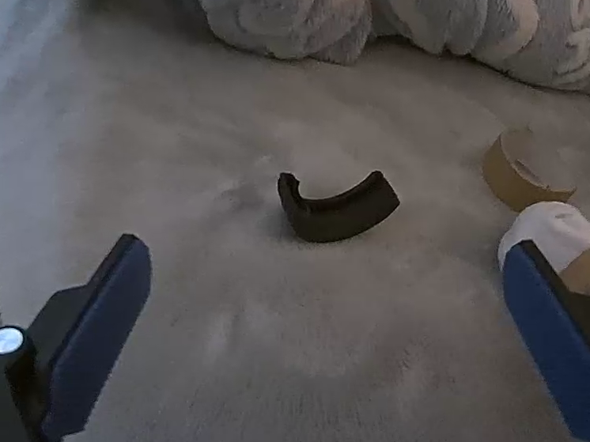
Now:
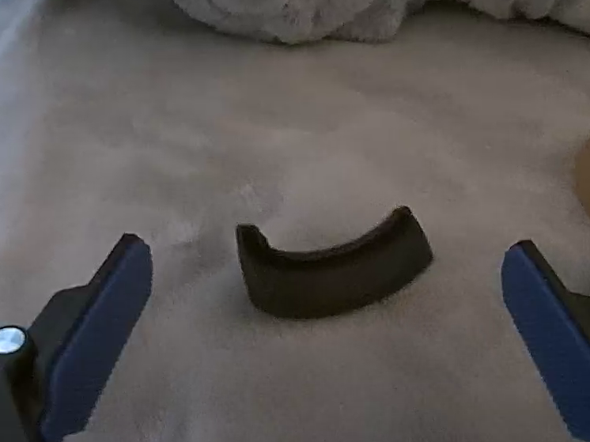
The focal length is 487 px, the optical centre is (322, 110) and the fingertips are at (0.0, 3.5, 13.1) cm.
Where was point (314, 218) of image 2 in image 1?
[317, 181]
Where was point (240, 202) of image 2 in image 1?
[263, 168]
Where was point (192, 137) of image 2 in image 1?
[222, 122]
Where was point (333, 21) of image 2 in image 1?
[318, 45]
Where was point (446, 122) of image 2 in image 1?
[399, 126]
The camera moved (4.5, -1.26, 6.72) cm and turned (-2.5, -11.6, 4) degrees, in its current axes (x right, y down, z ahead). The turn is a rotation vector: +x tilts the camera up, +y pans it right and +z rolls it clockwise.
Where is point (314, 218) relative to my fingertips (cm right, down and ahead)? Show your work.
Match in image 1: (317, 181)
Lens distortion: small
With the camera's turn undone = (317, 181) rotated by (2.5, 11.6, -4) degrees = (421, 157)
Shift in x = 421 - 314 = 107 px
Pixels from centre = 421 - 322 = 99 px
Depth = (focal length × move right - pixels from centre × move ahead) / shift = (487 × 4.5 - 99 × 6.72) / 107 = (2191.5 - 665.28) / 107 = 1526.22 / 107 = 14.3 cm
Right of the camera = (x - centre x) × depth / focal length = (314 - 322) × 14.3 / 487 = -0.2 cm
Down from the camera = (y - centre y) × depth / focal length = (218 - 110) × 14.3 / 487 = 3.2 cm
Offset = (right, down, depth) - fingertips = (-0.2, 3.2, 14.3) - (0.0, 3.5, 13.1) = (-0.2, -0.3, 1.2) cm
Between the fingers? maybe
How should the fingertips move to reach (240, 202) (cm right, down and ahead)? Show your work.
Match in image 1: (263, 168)
Lens distortion: small
With the camera's turn undone = (263, 168) rotated by (2.5, 11.6, -4) degrees = (365, 147)
Shift in x = 365 - 240 = 125 px
Pixels from centre = 365 - 322 = 43 px
Depth = (focal length × move right - pixels from centre × move ahead) / shift = (487 × 4.5 - 43 × 6.72) / 125 = (2191.5 - 288.96) / 125 = 1902.54 / 125 = 15.2 cm
Right of the camera = (x - centre x) × depth / focal length = (240 - 322) × 15.2 / 487 = -2.6 cm
Down from the camera = (y - centre y) × depth / focal length = (202 - 110) × 15.2 / 487 = 2.9 cm
Offset = (right, down, depth) - fingertips = (-2.6, 2.9, 15.2) - (0.0, 3.5, 13.1) = (-2.6, -0.6, 2.1) cm
Between the fingers? no
